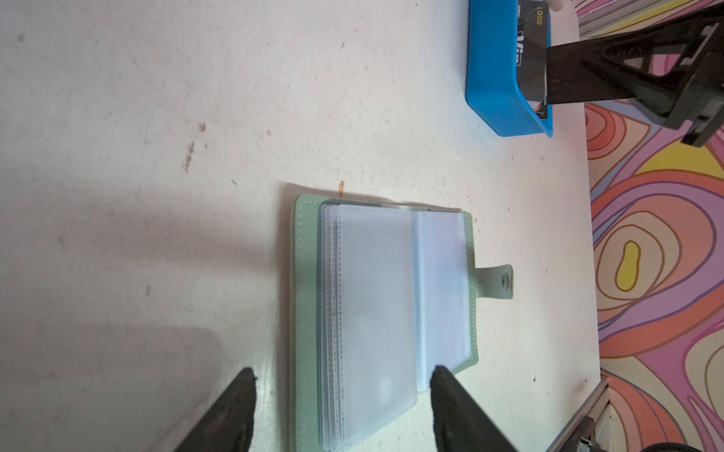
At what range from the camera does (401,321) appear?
6.07 inches

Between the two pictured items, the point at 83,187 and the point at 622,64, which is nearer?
the point at 83,187

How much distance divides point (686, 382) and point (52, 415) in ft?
2.77

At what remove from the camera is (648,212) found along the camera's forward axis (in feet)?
2.00

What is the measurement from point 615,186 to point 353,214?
74.9cm

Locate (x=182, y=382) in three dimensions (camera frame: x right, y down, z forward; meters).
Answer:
(-0.059, 0.048, 0.092)

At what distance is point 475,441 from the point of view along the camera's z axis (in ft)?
0.22

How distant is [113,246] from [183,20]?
75mm

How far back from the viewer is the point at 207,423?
6.8cm

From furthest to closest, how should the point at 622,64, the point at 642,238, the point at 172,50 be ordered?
the point at 642,238 > the point at 622,64 > the point at 172,50

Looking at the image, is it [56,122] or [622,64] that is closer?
[56,122]

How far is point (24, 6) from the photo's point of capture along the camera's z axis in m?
0.07

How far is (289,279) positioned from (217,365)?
39 millimetres

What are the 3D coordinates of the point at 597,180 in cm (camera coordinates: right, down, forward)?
(51.4, -9.4, 67.0)

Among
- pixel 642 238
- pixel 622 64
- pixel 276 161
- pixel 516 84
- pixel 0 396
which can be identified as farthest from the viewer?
pixel 642 238

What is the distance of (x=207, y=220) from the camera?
3.90 inches

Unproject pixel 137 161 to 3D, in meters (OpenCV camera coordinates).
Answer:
(-0.070, -0.019, 0.085)

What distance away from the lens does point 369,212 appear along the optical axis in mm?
139

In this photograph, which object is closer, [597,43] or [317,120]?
[317,120]

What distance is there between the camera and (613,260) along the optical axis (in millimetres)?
638

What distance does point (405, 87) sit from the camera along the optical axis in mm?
186

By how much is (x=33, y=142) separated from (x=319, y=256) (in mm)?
92

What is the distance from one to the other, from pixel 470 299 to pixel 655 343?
62.3 cm
